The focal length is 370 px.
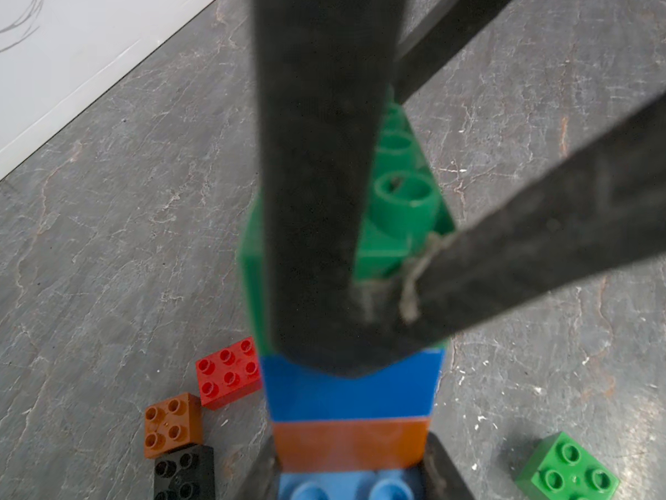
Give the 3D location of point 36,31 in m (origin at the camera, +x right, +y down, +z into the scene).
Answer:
(-0.365, -0.253, 0.470)

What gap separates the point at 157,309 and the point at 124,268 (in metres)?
0.061

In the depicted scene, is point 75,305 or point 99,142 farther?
point 99,142

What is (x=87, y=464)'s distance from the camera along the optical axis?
0.282 metres

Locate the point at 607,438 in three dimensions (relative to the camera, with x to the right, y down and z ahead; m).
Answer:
(0.171, 0.109, 0.226)

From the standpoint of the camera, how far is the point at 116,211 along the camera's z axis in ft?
1.313

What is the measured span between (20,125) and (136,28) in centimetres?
20.2

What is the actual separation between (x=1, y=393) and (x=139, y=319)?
0.389ft

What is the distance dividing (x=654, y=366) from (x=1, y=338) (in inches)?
20.51

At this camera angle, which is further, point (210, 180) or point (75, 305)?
point (210, 180)

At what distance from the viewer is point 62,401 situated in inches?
12.17

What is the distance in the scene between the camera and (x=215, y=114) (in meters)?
0.452

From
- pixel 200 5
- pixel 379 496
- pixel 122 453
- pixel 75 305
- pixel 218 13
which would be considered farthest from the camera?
pixel 200 5

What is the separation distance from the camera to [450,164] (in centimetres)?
35.2

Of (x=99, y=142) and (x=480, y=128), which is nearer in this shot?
(x=480, y=128)

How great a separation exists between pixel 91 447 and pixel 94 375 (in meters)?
0.052

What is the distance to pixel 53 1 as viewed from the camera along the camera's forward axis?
472 millimetres

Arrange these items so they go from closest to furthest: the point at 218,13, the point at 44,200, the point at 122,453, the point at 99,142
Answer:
the point at 122,453 → the point at 44,200 → the point at 99,142 → the point at 218,13

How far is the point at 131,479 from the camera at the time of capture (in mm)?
271

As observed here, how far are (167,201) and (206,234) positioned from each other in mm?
69

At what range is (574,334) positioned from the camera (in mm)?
258

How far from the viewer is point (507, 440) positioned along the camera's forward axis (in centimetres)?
23.6

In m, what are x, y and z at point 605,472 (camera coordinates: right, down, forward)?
(0.139, 0.106, 0.186)
